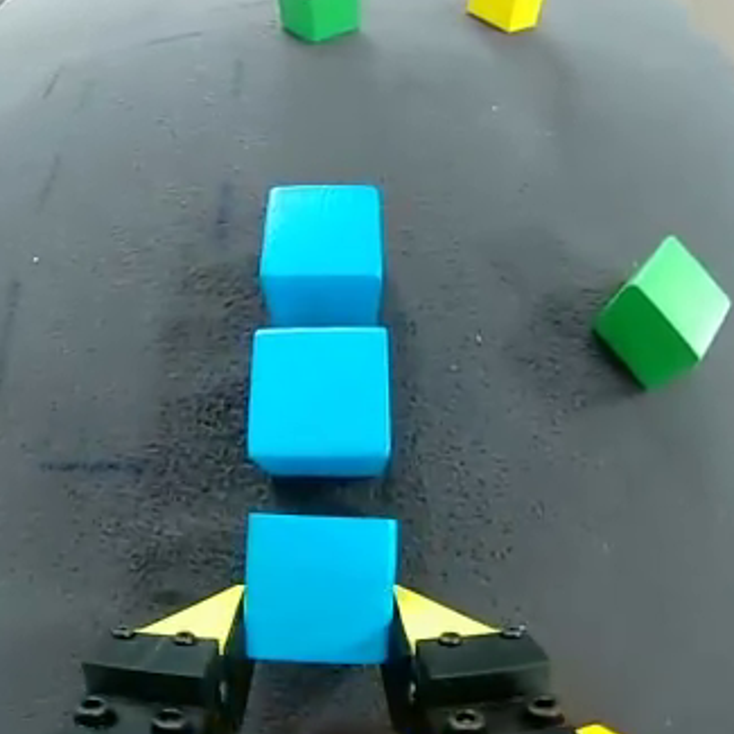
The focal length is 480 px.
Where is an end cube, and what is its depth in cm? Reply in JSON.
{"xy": [321, 588], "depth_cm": 8.8}
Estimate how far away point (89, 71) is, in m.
0.197
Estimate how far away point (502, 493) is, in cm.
12.2
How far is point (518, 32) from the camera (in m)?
0.185
